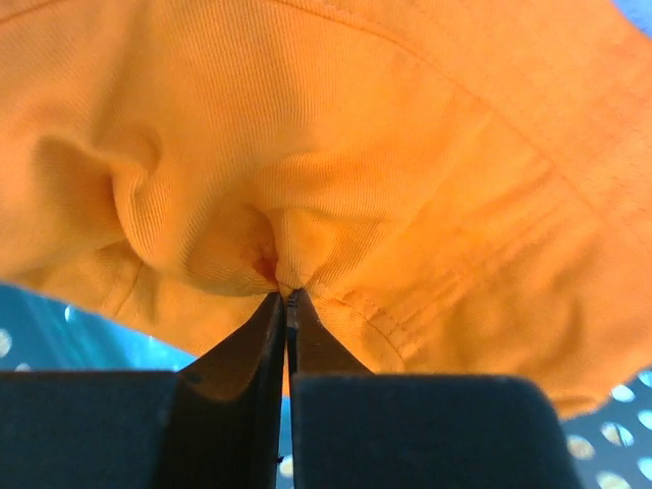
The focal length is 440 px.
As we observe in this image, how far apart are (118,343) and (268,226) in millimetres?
88

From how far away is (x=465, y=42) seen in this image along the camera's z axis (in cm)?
11.7

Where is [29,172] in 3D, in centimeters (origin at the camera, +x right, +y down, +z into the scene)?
(-7.4, -1.8, 10.5)

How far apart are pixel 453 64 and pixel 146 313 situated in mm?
123

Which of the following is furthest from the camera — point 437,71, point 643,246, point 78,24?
point 643,246

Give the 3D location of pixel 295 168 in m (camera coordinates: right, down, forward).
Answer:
(-0.008, -0.021, 0.119)

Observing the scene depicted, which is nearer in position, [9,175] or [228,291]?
[9,175]

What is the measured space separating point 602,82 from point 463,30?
0.145 ft

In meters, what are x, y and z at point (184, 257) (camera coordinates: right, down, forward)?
(-0.040, 0.004, 0.122)

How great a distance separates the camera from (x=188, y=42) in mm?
102

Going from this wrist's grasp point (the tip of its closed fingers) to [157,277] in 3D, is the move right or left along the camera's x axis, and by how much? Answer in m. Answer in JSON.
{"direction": "left", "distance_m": 0.044}

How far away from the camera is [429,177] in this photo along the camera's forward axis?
13.0cm

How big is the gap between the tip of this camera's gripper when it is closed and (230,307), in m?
0.021

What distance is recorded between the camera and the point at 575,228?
0.140 m

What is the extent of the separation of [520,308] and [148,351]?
14.0cm

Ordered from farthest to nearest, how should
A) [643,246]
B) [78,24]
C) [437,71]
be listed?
[643,246]
[437,71]
[78,24]

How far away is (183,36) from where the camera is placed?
0.102m

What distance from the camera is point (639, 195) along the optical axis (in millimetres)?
134

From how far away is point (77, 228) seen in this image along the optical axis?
0.117m

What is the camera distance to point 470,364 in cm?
14.9

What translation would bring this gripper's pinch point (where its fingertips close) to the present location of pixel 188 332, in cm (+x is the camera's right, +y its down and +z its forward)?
(-3.7, 1.3, 0.6)

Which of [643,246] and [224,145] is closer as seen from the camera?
[224,145]

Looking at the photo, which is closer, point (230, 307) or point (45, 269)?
point (45, 269)

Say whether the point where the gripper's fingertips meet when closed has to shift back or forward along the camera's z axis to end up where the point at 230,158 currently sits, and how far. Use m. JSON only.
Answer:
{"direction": "back", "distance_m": 0.035}

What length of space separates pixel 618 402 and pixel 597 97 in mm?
108

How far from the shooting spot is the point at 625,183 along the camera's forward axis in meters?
0.134

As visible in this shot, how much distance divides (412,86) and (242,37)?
0.151 feet
